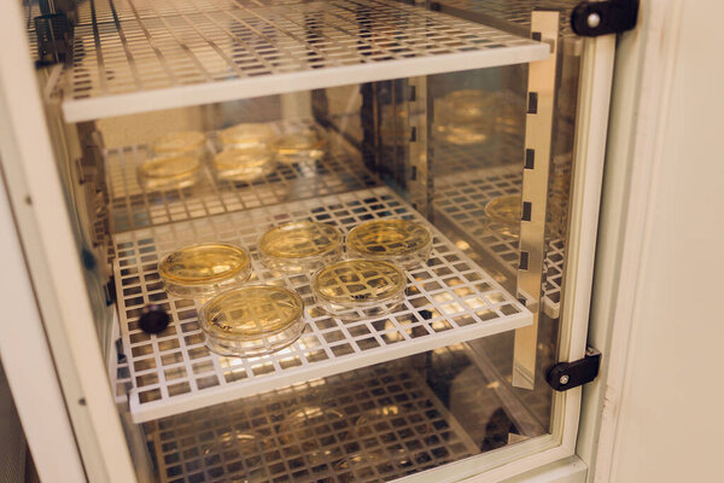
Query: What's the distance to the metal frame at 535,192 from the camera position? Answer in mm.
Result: Approx. 865 mm.
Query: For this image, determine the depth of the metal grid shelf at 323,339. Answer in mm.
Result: Approx. 876 mm.
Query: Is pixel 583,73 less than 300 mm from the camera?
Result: No.
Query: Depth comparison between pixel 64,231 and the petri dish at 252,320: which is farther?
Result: The petri dish at 252,320.
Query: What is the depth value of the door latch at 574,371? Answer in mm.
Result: Approx. 884 mm.
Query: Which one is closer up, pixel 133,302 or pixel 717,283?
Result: Pixel 717,283.
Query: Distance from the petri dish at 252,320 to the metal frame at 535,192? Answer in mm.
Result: Approx. 273 mm.
